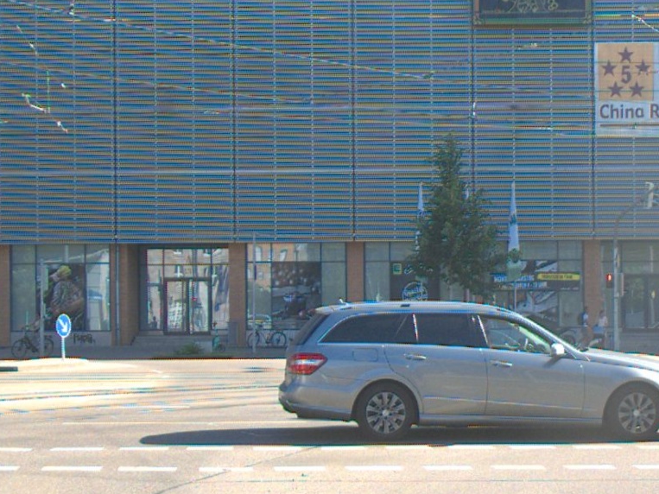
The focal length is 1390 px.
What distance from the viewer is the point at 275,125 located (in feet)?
208

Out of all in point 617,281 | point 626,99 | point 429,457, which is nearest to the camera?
point 429,457

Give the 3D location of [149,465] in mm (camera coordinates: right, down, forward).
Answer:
(-1709, 1988, 13408)

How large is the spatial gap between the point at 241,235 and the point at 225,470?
50417 millimetres

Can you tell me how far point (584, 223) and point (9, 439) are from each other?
48.6 m

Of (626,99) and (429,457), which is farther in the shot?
(626,99)

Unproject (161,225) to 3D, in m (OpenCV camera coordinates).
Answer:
(-7.55, -0.91, 63.57)

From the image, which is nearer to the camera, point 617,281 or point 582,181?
point 617,281

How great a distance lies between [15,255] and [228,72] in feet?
41.1

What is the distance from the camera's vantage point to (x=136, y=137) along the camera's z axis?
6381 cm

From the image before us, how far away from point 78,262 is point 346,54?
597 inches

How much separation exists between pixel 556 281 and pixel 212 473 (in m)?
51.2

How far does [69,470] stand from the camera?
1294cm

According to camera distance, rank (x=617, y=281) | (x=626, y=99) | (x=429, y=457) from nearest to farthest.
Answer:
(x=429, y=457) < (x=617, y=281) < (x=626, y=99)

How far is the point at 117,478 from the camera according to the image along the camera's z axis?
1221 centimetres

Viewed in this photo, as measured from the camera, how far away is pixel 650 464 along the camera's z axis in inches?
522

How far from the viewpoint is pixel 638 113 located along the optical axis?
6176 centimetres

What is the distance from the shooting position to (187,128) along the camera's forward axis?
63605 mm

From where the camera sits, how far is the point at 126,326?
210ft

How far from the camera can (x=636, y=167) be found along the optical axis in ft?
203

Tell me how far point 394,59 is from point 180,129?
32.9 ft

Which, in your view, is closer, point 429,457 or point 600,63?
point 429,457

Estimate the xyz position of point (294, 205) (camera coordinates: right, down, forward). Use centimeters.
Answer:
(-151, -174, 6306)
